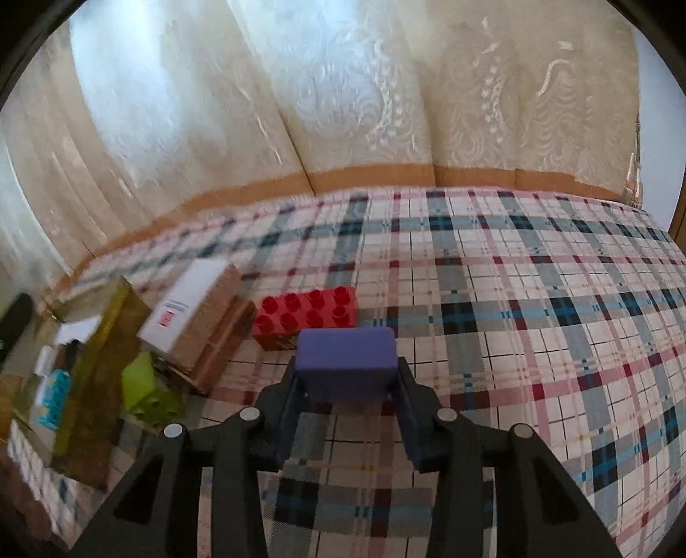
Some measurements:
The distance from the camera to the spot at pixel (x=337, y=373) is 0.095 metres.
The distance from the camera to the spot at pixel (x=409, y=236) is 0.220 metres.
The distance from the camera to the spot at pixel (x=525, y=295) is 0.154 metres.
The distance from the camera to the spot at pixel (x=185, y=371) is 0.140 metres.
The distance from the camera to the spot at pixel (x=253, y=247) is 0.256 metres.
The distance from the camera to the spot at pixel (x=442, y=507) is 0.042 metres.
